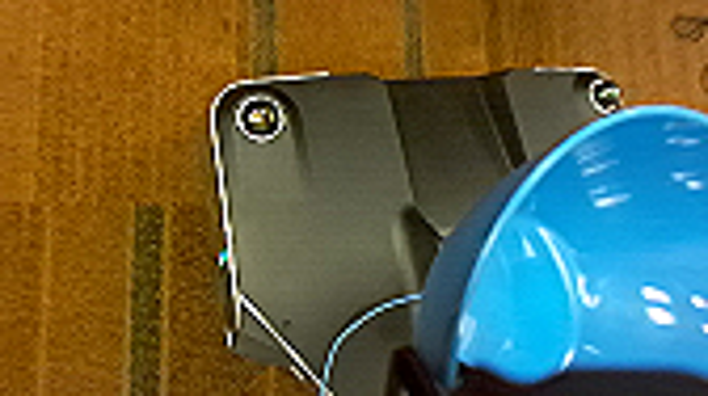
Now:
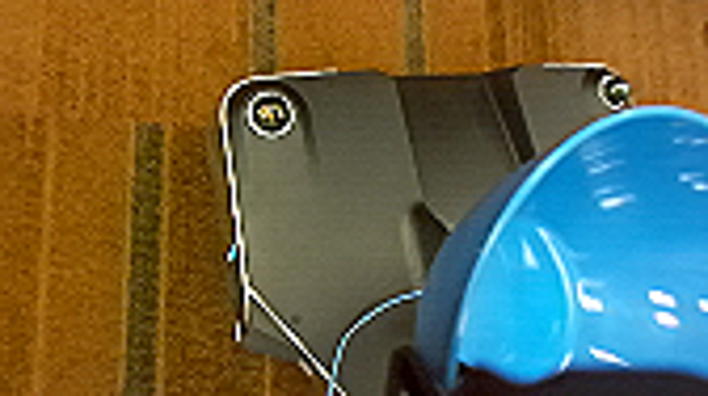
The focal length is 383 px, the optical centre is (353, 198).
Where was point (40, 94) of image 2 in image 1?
[36, 182]
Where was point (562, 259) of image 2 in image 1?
moved
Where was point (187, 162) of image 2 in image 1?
[187, 243]
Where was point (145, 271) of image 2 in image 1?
[145, 359]
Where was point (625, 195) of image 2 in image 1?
moved
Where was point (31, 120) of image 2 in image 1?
[28, 208]
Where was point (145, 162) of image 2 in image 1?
[144, 246]
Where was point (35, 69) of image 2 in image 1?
[32, 155]
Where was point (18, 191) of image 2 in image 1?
[15, 284]
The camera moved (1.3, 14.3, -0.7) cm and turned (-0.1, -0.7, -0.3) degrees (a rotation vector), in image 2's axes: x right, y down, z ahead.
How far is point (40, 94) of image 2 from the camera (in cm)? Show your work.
Match in image 1: (36, 182)
Lens distortion: small
Without the rotation = (36, 182) rotated by (0.1, 0.7, 0.3) degrees = (44, 180)
Parallax in y = 180 - 94 = 86 px
Pixels from centre = 180 - 198 = -18 px
Depth = (focal length · move down - pixels from centre · move ahead) / parallax = (383 · 14.3 - (-18) · (-0.7)) / 86 = (5476.9 - 12.6) / 86 = 5464.3 / 86 = 63.5 cm
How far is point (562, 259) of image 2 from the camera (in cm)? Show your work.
Match in image 1: it moved, so can't triangulate
Depth by eye ≈ 17.8 cm
